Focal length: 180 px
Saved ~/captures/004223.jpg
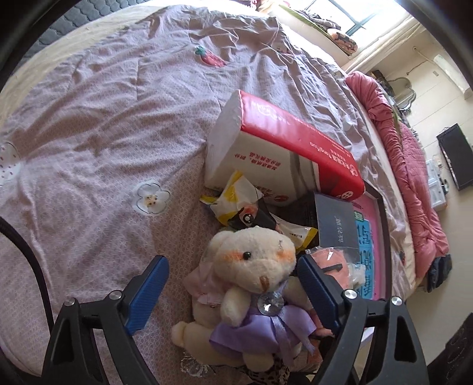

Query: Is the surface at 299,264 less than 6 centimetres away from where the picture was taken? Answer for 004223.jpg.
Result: no
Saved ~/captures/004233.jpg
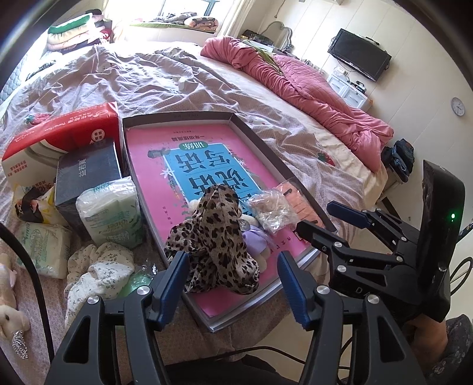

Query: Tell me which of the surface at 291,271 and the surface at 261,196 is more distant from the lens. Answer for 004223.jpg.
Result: the surface at 261,196
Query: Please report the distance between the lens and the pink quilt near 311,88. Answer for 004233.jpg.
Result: about 68.0 centimetres
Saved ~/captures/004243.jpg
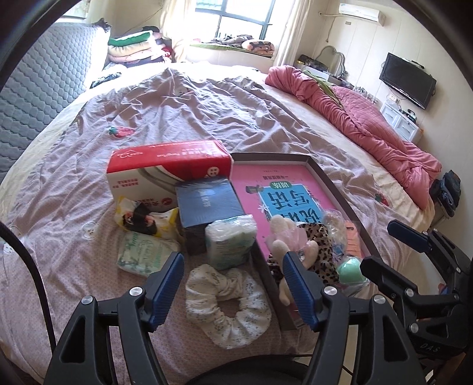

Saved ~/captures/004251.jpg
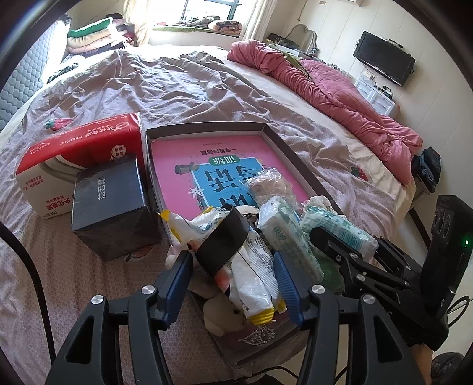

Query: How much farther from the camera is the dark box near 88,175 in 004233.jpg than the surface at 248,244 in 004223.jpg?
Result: 2.1 centimetres
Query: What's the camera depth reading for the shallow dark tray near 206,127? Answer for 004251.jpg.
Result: about 27.9 centimetres
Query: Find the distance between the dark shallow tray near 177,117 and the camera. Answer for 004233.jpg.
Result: about 28.2 centimetres
